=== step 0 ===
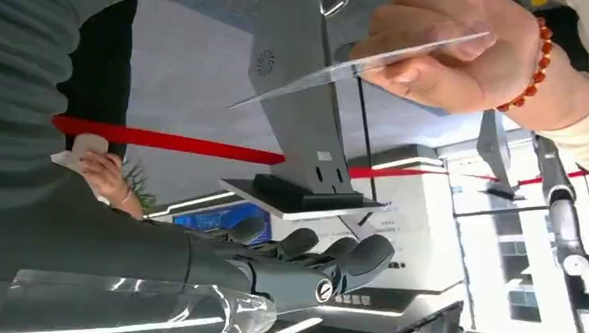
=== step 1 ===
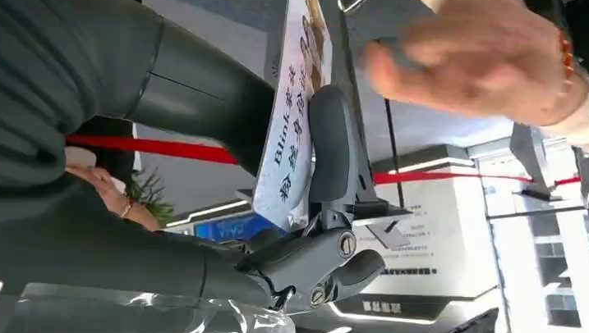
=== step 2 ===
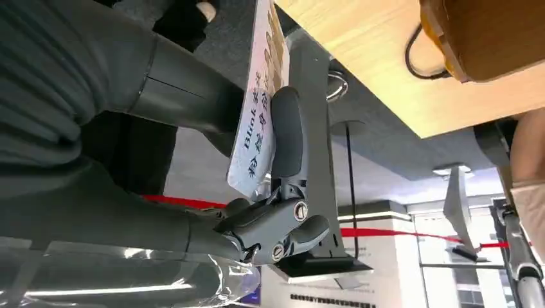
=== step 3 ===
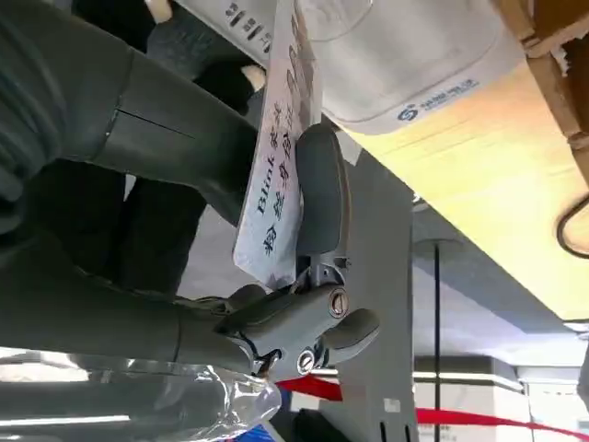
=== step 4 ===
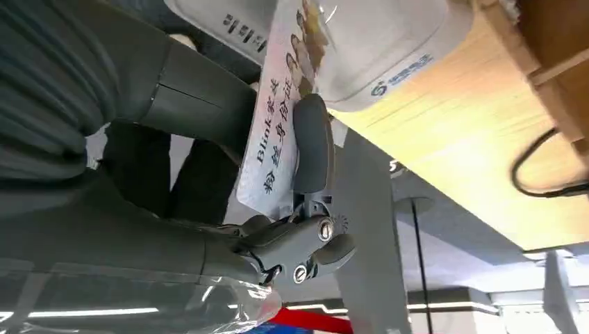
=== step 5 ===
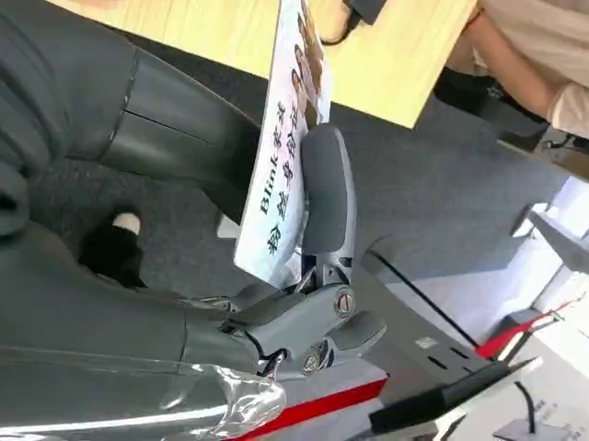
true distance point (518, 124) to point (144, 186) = 1.1 meters
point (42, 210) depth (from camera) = 1.1 meters
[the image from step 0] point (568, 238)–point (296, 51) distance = 1.4 meters
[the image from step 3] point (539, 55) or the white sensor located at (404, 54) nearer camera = Point (539, 55)
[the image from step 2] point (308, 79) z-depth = 1.3 meters
